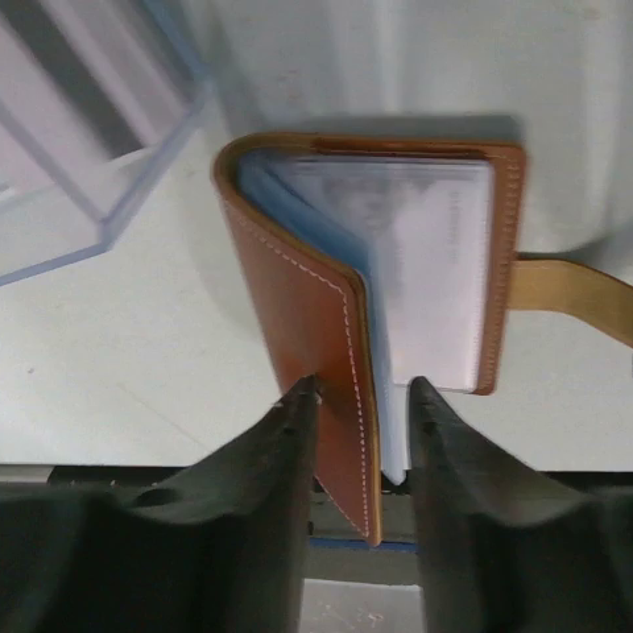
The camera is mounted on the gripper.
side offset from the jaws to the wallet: 0.003 m to the right
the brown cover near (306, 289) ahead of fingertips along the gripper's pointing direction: 0.007 m
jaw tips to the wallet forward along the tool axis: 0.053 m
